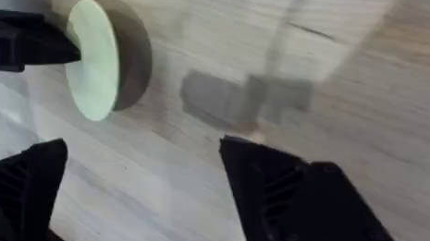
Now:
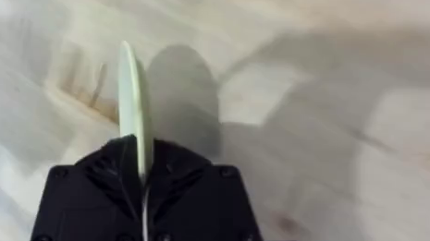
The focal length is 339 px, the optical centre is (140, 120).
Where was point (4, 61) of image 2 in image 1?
hidden
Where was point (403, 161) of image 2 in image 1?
[345, 43]
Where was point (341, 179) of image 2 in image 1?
[290, 73]
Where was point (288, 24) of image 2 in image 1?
out of view
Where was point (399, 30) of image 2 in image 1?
out of view
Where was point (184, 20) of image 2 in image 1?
out of view
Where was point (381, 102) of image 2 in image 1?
out of view
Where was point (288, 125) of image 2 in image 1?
[234, 29]
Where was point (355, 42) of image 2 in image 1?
out of view
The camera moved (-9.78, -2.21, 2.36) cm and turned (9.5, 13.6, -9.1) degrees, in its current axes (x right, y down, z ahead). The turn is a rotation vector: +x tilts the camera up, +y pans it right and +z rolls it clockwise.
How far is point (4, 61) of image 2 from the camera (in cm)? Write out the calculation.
Same point in image 1: hidden, so can't triangulate
Depth by eye ≈ 36.1 cm
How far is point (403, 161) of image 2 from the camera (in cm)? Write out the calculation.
Same point in image 1: (345, 43)
Lens distortion: small
With the camera's turn undone = (345, 43) rotated by (-9.5, -13.6, 9.1) degrees = (249, 129)
Disparity in x = 249 − 403 = -154 px
Pixels from centre = 249 − 140 = 109 px
Depth = (focal length × move right − pixels from centre × move ahead) ÷ disparity = (339 × (-9.78) − 109 × 2.36) ÷ (-154) = (-3315.42 − 257.24) ÷ (-154) = -3572.66 ÷ (-154) = 23.2 cm
